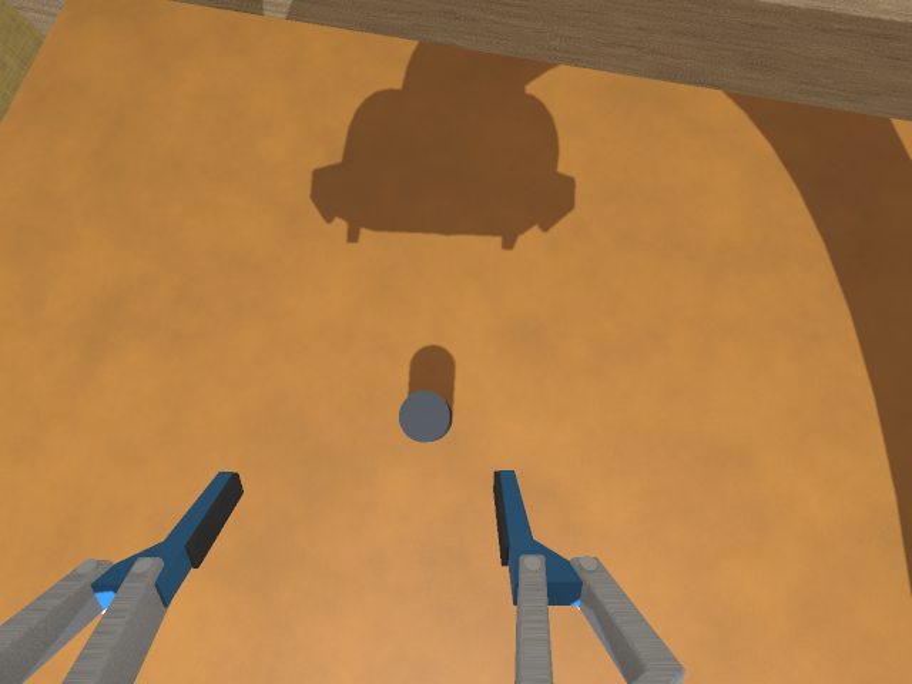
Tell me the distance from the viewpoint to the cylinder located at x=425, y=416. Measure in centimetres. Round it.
25
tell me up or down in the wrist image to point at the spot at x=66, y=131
up
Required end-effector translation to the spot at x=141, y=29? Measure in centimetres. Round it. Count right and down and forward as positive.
[-22, -19, 30]
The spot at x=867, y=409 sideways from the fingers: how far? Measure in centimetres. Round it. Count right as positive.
27
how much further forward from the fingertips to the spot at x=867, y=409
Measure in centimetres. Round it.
9
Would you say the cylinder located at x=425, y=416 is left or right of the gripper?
right
